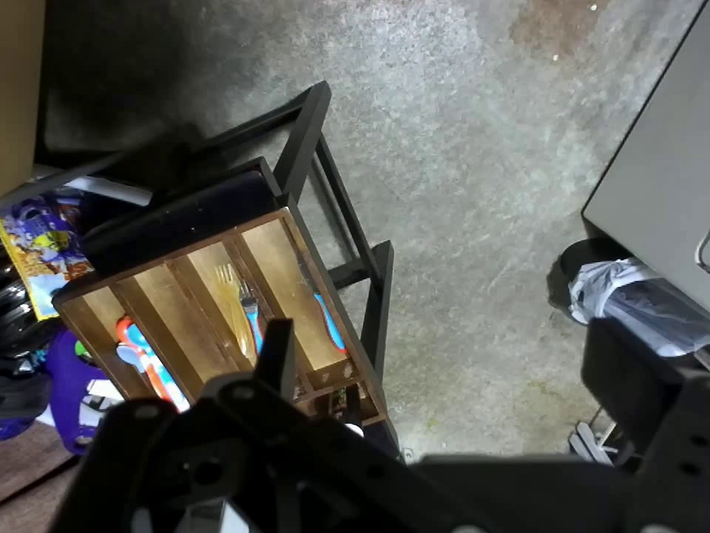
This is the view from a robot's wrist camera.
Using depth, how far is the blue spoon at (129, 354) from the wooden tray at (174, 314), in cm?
8 centimetres

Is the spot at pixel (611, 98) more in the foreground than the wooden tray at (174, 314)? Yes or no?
no

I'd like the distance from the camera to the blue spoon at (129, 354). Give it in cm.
66 centimetres

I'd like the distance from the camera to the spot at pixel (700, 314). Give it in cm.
121 centimetres

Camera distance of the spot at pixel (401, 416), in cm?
160 centimetres

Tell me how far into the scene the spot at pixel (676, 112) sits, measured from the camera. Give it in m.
1.19 metres

